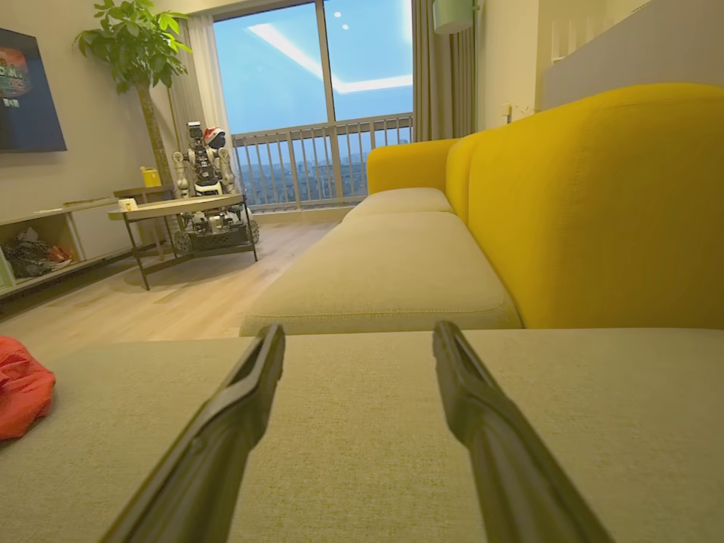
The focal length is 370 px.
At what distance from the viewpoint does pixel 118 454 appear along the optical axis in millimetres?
315

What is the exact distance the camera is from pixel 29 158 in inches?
94.38

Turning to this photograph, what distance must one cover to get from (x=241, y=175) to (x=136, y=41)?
1.612m

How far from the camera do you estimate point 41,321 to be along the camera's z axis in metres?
1.822

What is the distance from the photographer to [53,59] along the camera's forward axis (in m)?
2.626

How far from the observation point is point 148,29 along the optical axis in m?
2.940

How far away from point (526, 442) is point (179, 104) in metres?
4.625

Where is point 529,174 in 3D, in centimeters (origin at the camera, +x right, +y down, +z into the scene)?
(31.2, -18.0, 71.6)

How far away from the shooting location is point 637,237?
55.5cm

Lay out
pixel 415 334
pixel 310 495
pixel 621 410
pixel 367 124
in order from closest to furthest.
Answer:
1. pixel 310 495
2. pixel 621 410
3. pixel 415 334
4. pixel 367 124

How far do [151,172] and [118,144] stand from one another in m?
0.442

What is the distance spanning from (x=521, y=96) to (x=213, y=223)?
2.417 m

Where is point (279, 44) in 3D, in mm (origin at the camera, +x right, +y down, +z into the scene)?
(-840, -2298, 3914)

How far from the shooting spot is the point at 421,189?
2684 millimetres

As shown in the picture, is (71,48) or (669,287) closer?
(669,287)

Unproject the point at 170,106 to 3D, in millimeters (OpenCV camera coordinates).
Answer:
(-1948, -1670, 3831)

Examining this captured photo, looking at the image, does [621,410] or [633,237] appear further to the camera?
[633,237]

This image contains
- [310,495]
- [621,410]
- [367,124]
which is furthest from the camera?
[367,124]

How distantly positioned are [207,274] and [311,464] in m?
2.316

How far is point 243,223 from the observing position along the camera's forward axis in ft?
10.437

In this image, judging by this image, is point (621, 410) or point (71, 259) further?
point (71, 259)

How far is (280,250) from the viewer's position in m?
2.876

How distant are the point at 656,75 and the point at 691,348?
707 mm
